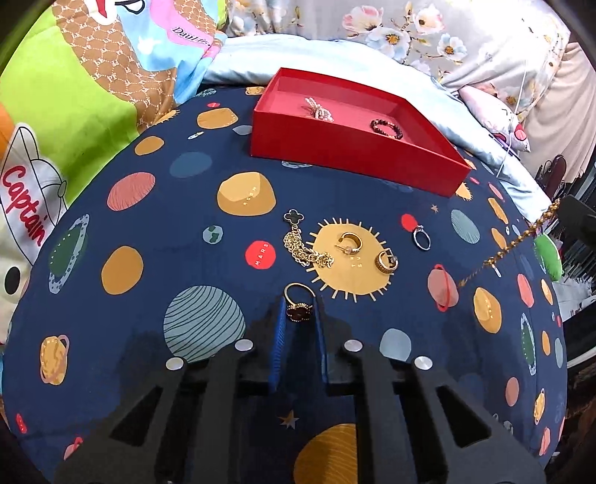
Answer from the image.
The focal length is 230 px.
### Where along the depth axis is the spot at pixel (276,338), counting from the camera?
A. 15.7 centimetres
B. 8.4 centimetres
B

### If I'm looking through this camera, how far away is the spot at pixel (462,111)?
A. 69.7 centimetres
B. 100.9 centimetres
C. 146.1 centimetres
D. 211.5 centimetres
A

### Find the depth of the spot at pixel (222,142).
A. 11.5 centimetres
B. 21.7 centimetres
B

### What distance is the spot at pixel (236,125) from the camera at?
A. 14.1 centimetres
B. 24.4 centimetres
C. 72.6 centimetres
D. 42.0 centimetres
B

